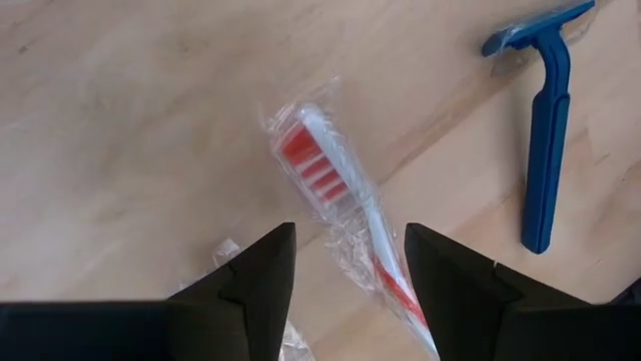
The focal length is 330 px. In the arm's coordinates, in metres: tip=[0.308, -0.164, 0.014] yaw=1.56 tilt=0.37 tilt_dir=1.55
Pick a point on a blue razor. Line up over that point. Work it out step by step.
Blue razor: pixel (537, 31)
Where the gripper would land: (326, 211)
Error right in the picture ~ 0.075 m
Error up in the picture ~ 0.067 m
Picture right, in the arm's axes = (cos(yaw), sin(yaw)) = (cos(1.56), sin(1.56)) = (0.011, 1.000)
Picture up, in the arm's axes = (-sin(yaw), cos(yaw)) = (-1.000, 0.011)
Move = error right * picture right + error up * picture up = 0.075 * (0.011, 1.000) + 0.067 * (-1.000, 0.011) = (-0.066, 0.076) m
New position = tip + move = (0.308, -0.164) + (-0.066, 0.076) = (0.242, -0.088) m
Distance to move = sqrt((-0.066)**2 + 0.076**2) = 0.101 m
Lined up before moving (within 0.02 m)? 0.101 >= 0.02, so no
